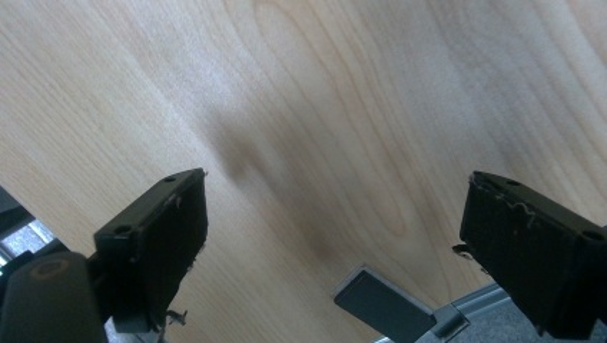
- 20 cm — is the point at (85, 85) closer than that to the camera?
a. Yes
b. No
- a
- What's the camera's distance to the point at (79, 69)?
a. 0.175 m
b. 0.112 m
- b
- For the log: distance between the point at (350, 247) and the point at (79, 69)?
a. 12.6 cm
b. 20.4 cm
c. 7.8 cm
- a
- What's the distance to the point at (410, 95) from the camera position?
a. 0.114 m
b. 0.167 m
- a
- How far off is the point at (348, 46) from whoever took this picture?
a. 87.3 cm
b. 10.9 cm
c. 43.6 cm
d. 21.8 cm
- b
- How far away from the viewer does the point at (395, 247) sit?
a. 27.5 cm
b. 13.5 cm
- b
